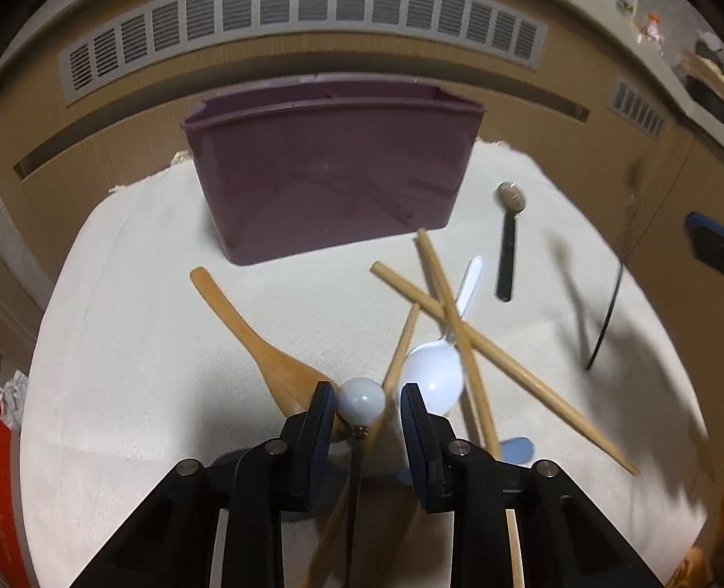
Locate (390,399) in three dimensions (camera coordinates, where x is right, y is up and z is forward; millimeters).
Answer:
(14, -51, 138)

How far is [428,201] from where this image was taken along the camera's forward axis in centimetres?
20.4

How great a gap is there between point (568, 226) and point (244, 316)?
12.56 inches

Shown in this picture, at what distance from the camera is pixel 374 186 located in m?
0.18

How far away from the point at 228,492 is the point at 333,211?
6.43 inches

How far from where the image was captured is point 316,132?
0.14m

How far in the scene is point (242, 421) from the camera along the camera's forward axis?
0.413 feet

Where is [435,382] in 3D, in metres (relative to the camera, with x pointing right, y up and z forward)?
(0.036, -0.042, 0.136)

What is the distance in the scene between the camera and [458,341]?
15.4cm

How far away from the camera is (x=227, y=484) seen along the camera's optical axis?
6.2 cm

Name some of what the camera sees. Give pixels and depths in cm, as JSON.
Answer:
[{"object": "ball-ended utensil", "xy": [362, 401], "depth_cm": 11.7}]

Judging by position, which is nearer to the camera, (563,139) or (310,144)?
(310,144)

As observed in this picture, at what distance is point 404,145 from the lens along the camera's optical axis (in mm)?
162

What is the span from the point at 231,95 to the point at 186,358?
0.18 metres

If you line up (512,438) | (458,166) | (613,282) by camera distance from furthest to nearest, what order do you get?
(613,282)
(458,166)
(512,438)

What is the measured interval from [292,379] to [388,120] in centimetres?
14.7

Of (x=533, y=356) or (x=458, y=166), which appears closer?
(x=533, y=356)

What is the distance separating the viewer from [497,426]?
0.429 feet
